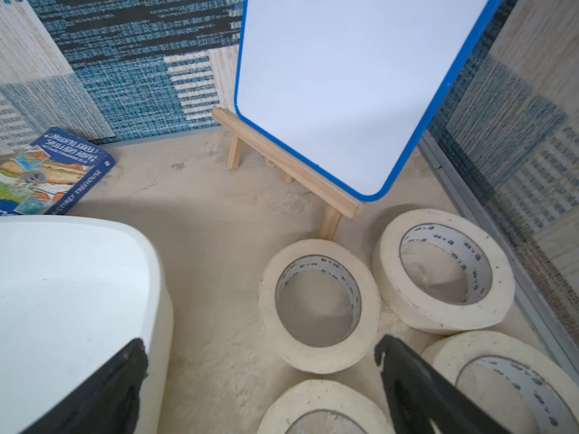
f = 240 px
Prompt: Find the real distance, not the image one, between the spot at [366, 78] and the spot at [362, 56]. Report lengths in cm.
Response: Roughly 1.6 centimetres.

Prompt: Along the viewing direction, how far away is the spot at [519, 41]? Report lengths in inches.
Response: 12.1 inches.

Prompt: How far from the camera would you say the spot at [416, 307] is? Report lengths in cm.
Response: It's 23.3 centimetres away.

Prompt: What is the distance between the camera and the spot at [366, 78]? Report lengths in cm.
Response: Estimated at 20.3 centimetres.

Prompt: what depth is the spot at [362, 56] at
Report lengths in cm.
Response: The camera is 20.0 centimetres from the spot at [362, 56].

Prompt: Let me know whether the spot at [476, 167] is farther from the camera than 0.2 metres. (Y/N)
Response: Y.

